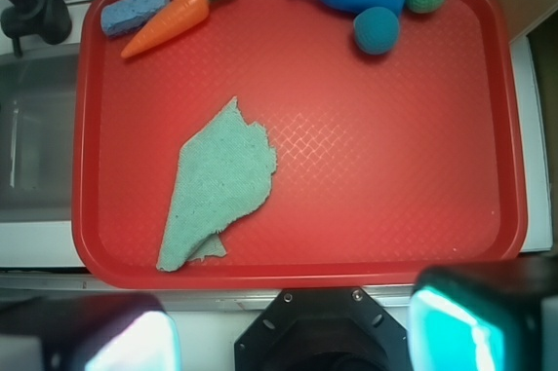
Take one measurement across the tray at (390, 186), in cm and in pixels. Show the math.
Real size ≈ 41.5 cm
Edge pixels: (75, 131), (518, 120)
Size in pixels = √((518 − 75)² + (131 − 120)²) = 443 px
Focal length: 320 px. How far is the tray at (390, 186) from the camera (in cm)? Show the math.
Depth = focal length × real size ÷ size in pixels = 320 × 41.5 ÷ 443 = 30.0 cm
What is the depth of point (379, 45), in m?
0.279
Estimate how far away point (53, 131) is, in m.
0.304
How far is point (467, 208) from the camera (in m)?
0.297
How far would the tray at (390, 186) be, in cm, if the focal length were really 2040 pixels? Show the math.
Depth = focal length × real size ÷ size in pixels = 2040 × 41.5 ÷ 443 = 191.1 cm
